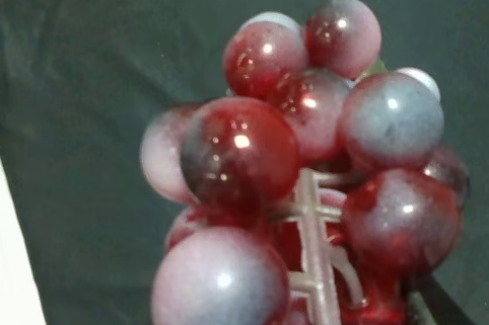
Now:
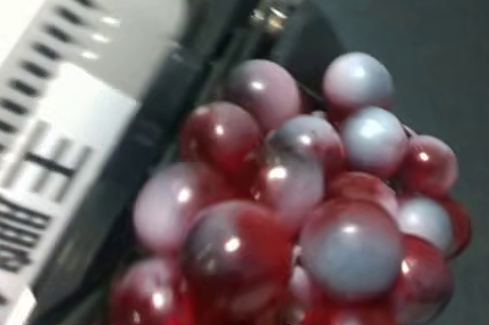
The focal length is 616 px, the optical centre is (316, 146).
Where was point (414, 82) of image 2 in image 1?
[452, 39]
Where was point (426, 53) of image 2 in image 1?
[470, 9]
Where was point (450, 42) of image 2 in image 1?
out of view
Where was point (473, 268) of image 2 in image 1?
[481, 243]
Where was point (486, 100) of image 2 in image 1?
out of view
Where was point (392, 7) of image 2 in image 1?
out of view
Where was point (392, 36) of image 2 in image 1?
out of view
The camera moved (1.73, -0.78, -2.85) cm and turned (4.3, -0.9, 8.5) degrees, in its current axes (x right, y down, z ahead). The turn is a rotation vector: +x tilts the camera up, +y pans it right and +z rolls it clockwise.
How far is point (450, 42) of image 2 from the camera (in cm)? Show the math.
In image 1: out of view, so can't triangulate
Depth by eye ~ 45.2 cm
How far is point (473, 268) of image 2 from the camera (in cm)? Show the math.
In image 1: (481, 243)
Lens distortion: small
Without the rotation = (481, 243) rotated by (-4.3, 0.9, -8.5) degrees = (510, 265)
Shift in x = 510 - 473 = 37 px
Pixels from centre = 510 - 316 = 194 px
Depth = (focal length * move right - pixels from centre * move ahead) / shift = (616 * 1.73 - 194 * (-2.85)) / 37 = (1065.68 - (-552.9)) / 37 = 1618.58 / 37 = 43.7 cm
